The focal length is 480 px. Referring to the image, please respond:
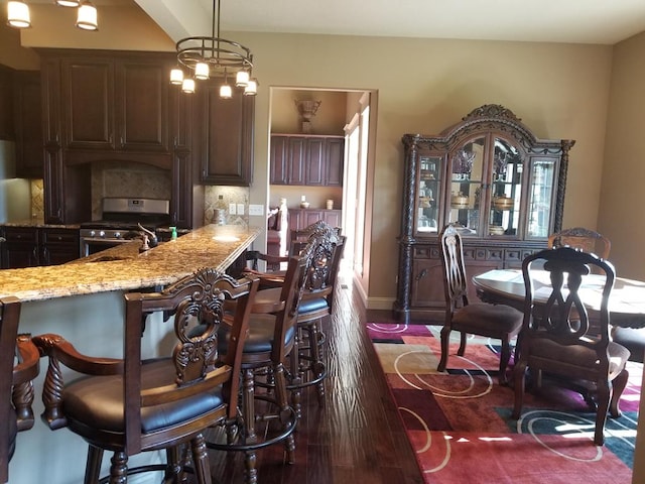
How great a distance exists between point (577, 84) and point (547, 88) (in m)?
0.33

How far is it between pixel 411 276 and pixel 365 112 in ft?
8.18

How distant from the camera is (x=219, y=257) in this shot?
7.93ft

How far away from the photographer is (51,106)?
4.92 m

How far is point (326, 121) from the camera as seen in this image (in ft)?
31.1

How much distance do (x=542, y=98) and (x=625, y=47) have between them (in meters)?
0.90

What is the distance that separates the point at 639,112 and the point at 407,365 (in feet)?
11.2

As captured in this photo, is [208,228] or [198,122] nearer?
[208,228]

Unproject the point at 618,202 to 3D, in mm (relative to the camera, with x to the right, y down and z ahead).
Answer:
(3045, -410, 4980)

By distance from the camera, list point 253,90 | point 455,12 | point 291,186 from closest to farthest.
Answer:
point 253,90
point 455,12
point 291,186

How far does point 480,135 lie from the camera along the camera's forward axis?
4.84m

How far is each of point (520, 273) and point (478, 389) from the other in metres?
1.00

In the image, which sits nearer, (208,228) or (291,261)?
(291,261)

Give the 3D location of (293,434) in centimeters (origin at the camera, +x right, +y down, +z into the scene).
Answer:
(-15, 103, 260)

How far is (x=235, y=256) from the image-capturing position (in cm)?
267

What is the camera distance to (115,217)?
538 cm

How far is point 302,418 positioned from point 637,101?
14.6 ft

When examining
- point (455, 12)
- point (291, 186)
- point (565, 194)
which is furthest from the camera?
point (291, 186)

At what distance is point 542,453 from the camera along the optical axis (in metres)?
2.55

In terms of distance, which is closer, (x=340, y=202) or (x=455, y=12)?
(x=455, y=12)

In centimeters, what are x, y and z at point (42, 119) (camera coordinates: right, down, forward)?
(-285, -125, 493)

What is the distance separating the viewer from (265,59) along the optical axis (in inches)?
202

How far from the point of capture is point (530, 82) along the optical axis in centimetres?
521
